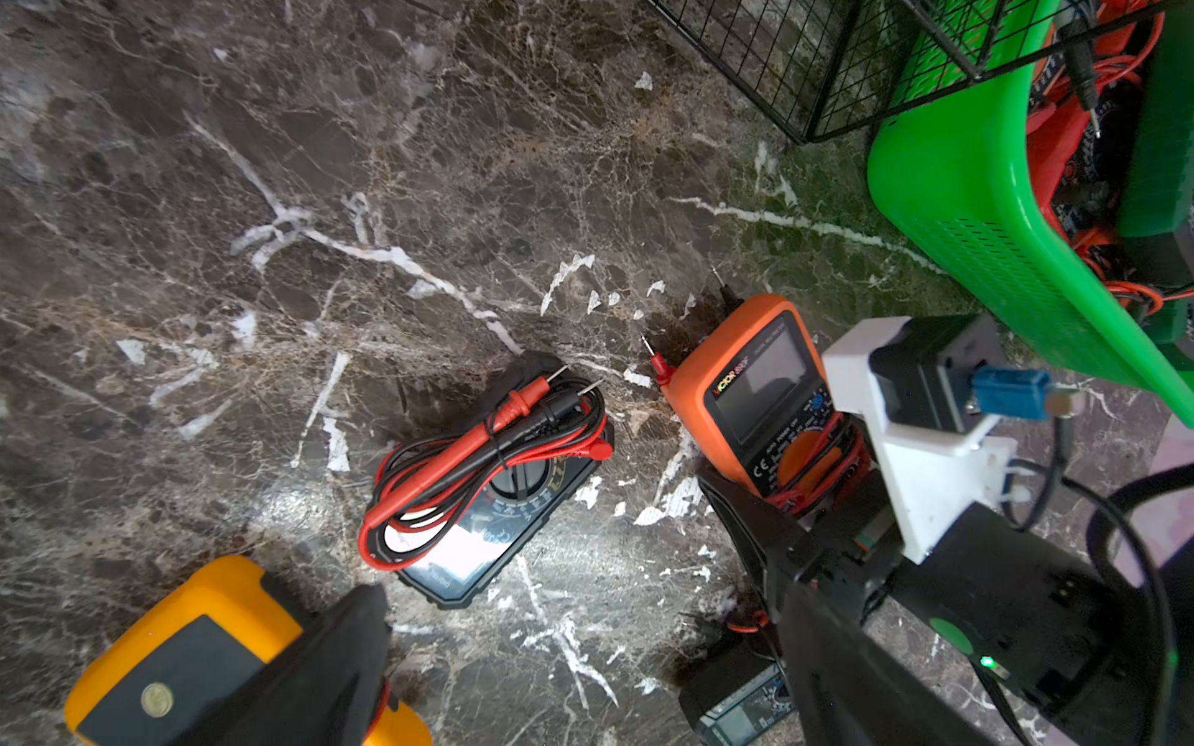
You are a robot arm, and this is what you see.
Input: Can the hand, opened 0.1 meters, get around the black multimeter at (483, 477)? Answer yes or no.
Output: Yes
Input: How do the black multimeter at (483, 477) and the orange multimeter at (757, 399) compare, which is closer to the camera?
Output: black multimeter
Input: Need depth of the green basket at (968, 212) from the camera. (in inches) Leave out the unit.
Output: 9.0
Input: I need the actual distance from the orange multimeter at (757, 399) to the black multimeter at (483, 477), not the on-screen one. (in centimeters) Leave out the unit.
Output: 14.5
